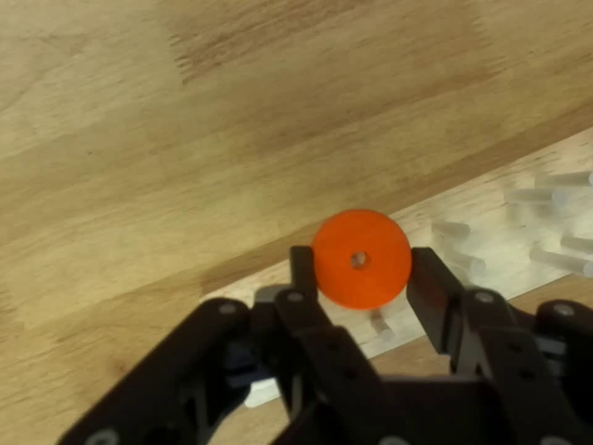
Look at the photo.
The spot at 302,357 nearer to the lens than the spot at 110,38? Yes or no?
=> yes
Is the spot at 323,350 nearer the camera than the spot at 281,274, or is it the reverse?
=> spot at 323,350
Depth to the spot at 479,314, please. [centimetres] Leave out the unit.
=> 11.8
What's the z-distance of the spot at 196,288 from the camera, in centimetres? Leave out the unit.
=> 20.5
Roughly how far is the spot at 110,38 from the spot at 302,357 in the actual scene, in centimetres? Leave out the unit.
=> 17.4
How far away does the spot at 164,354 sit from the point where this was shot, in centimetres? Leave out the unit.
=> 9.9
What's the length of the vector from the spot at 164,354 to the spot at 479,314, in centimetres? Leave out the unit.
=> 7.9
